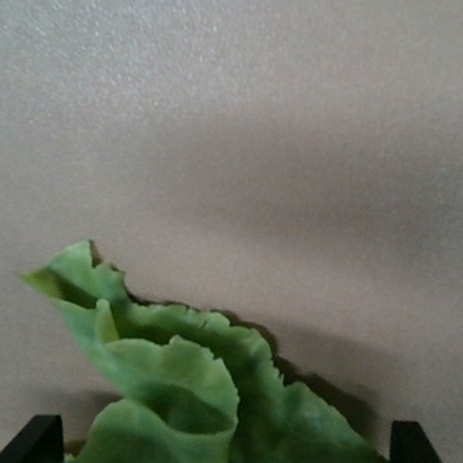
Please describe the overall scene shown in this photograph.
A green, ruffled, leafy item resembling lettuce rests on a plain greyish-brown surface at the bottom of the view. Dark gripper tips are visible in the two lower corners, on either side of it. The rest of the surface is empty, with soft shadows and a faint sheen of light.
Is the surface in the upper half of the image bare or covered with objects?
Bare
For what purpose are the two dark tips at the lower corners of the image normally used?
Gripping and holding objects
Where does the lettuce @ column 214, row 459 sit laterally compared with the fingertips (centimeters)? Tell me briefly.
Around 0.2 cm to the left.
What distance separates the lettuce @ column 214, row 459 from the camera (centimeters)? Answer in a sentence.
It's 14.1 cm away.
